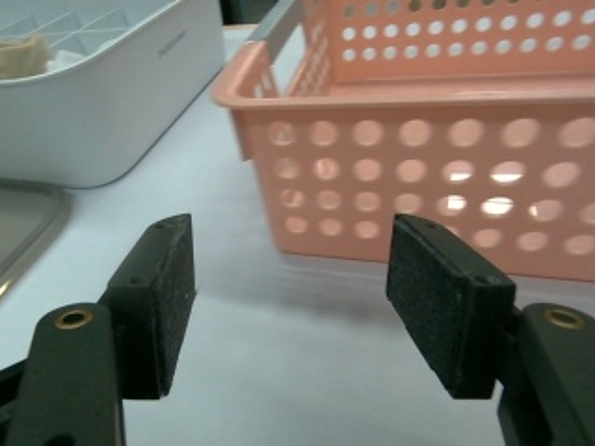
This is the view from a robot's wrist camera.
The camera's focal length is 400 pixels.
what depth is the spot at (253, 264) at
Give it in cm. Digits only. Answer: 19.5
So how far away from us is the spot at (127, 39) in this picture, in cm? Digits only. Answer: 23.8
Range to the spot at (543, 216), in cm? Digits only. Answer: 15.2
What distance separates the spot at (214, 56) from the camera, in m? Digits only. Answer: 0.364
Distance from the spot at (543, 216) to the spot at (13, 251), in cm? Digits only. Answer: 25.2
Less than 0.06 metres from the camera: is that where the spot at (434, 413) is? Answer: no
